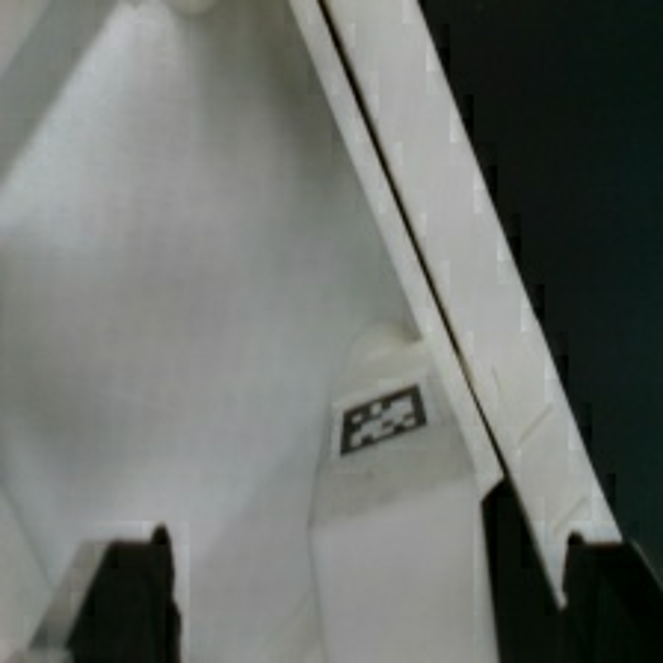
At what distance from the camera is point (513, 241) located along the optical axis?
16.2 centimetres

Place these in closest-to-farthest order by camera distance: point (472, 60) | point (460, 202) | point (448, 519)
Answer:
point (448, 519) → point (460, 202) → point (472, 60)

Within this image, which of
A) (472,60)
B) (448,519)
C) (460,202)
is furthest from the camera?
(472,60)

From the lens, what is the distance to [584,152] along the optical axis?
157mm

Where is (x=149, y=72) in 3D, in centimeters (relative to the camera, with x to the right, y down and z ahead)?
(-6.4, -4.9, 16.2)

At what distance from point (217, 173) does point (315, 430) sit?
2.46 inches

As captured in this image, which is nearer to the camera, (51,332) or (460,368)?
(460,368)

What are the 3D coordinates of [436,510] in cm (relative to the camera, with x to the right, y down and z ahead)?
(1.7, 1.8, 8.1)

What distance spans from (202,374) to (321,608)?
0.101 m

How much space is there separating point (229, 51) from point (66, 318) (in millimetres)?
82

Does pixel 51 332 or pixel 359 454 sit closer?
pixel 359 454

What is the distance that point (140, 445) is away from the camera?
0.177m

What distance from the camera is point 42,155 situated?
168mm

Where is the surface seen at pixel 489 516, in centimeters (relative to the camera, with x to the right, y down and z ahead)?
(5.7, 4.0, 17.4)

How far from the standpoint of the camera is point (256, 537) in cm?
17.8

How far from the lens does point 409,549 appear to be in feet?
0.269

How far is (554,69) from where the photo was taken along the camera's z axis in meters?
0.155

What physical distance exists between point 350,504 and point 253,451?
96mm

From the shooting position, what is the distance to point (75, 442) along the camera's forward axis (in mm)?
179

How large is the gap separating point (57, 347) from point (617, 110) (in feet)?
0.665

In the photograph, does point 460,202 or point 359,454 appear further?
point 460,202

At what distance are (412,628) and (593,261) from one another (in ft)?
0.379

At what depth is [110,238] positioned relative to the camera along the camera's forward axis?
169 millimetres
